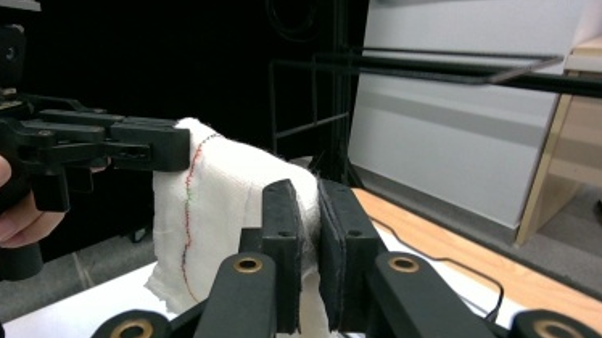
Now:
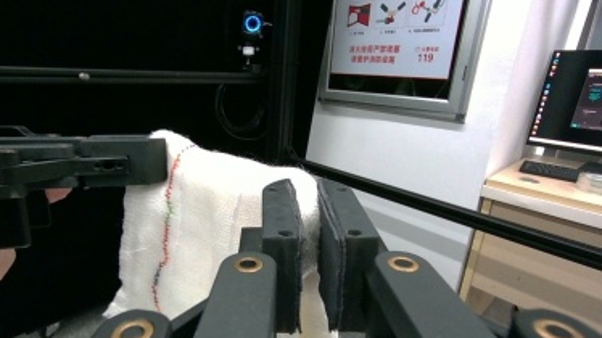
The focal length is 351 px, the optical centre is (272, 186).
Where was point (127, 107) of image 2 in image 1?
[182, 13]
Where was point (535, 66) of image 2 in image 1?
out of view
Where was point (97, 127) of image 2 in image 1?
[157, 36]
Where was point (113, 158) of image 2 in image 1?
moved
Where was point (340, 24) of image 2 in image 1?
out of view
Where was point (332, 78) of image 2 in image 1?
out of view
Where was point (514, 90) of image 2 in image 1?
out of view
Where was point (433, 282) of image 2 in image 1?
on the gripper
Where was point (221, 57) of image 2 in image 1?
out of view
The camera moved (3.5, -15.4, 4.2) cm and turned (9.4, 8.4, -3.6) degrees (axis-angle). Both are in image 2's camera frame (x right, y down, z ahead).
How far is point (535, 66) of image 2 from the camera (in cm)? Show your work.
Match in image 1: out of view, so can't triangulate
Depth by eye ≈ 121.7 cm
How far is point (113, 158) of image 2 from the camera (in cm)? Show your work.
Match in image 1: it moved, so can't triangulate
Depth by eye ≈ 17.0 cm
